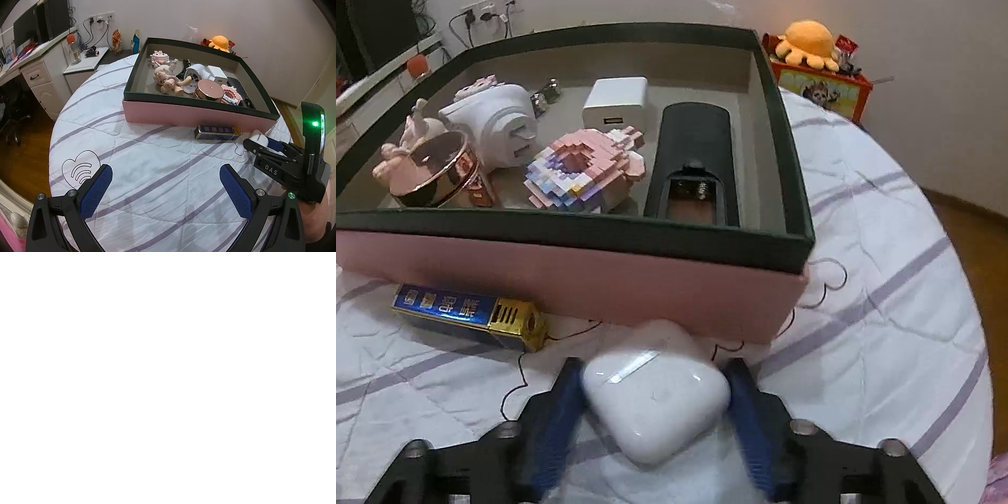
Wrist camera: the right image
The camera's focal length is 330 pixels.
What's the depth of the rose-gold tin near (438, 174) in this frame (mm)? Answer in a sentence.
The rose-gold tin near (438, 174) is at a depth of 110 millimetres.
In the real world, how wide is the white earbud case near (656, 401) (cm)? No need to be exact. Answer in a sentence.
To grasp the white earbud case near (656, 401), the gripper must open about 4 centimetres.
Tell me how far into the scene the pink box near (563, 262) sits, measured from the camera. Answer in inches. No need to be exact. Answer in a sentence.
The pink box near (563, 262) appears at a camera distance of 4 inches.
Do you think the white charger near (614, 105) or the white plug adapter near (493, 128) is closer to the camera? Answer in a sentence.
Comparing how far the white charger near (614, 105) and the white plug adapter near (493, 128) are from the camera, the nearer is the white plug adapter.
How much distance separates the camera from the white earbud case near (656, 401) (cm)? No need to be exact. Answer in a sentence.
The white earbud case near (656, 401) appears at a camera distance of 10 centimetres.
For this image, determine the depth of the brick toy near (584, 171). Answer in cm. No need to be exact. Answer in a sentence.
In this image, the depth of the brick toy near (584, 171) is roughly 14 centimetres.
